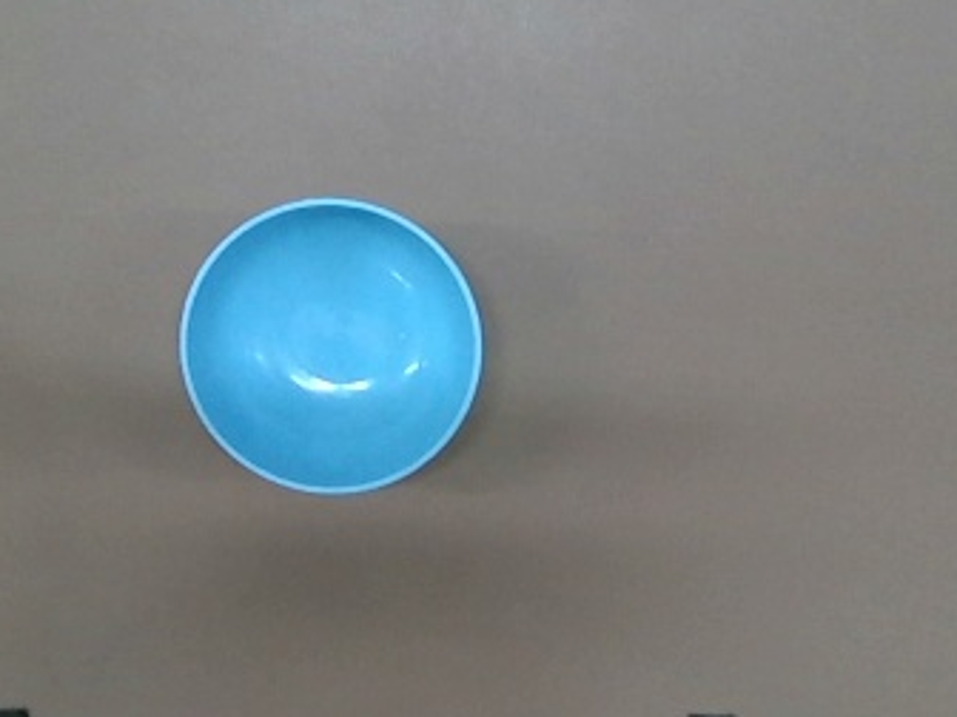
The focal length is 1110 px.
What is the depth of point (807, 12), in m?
0.52
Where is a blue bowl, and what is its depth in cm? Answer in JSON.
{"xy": [331, 325], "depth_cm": 53.6}
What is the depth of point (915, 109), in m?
0.53
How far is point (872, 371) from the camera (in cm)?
54.7
